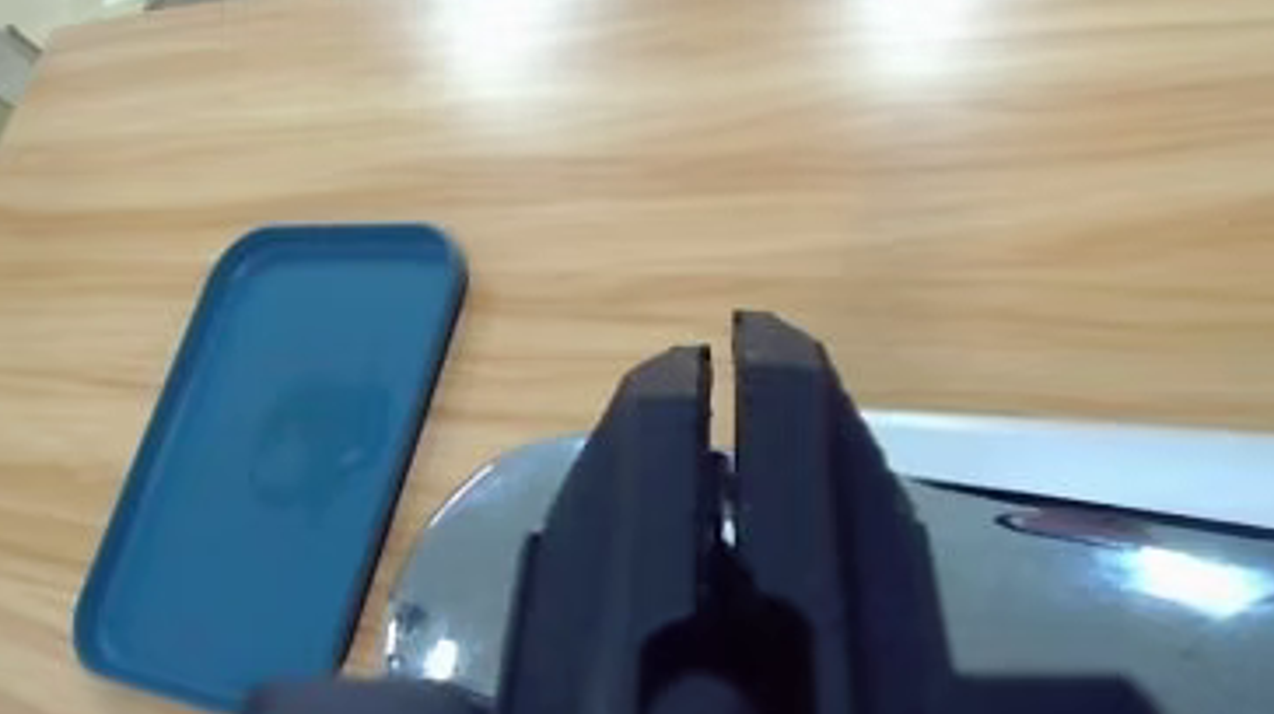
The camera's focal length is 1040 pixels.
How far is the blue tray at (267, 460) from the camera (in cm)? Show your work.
True size ~ 23.5 cm
Opposite edges: (185, 702), (351, 226)
Apparent size = sqrt((351 - 185)**2 + (702 - 226)**2) = 504 px
Depth = focal length * true size / apparent size = 1040 * 23.5 / 504 = 48.5 cm
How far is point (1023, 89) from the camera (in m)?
0.391
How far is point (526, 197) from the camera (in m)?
0.480
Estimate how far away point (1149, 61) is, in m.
0.373
